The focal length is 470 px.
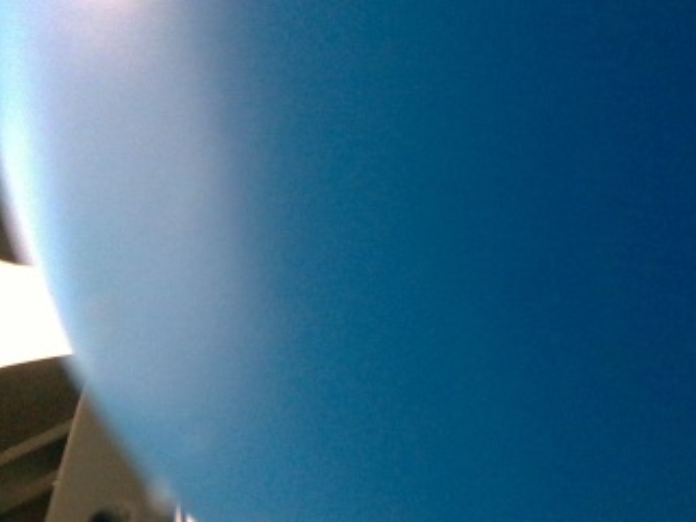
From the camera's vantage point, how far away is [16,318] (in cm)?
107.9

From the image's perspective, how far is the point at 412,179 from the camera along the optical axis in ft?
0.133

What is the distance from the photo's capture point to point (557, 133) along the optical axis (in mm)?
38

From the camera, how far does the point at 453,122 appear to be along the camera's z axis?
39 millimetres

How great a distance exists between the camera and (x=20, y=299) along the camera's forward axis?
1.120 meters

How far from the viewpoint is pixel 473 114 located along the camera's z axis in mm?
38

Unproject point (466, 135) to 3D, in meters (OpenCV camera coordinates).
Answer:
(0.010, -0.010, 0.039)

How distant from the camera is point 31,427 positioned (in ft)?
1.082

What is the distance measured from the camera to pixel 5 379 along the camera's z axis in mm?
359

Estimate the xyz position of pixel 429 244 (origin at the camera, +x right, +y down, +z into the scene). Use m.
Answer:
(0.007, -0.001, 0.042)

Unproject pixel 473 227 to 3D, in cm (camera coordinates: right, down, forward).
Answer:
(1.1, -0.3, 4.1)

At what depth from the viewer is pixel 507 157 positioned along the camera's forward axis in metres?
0.039
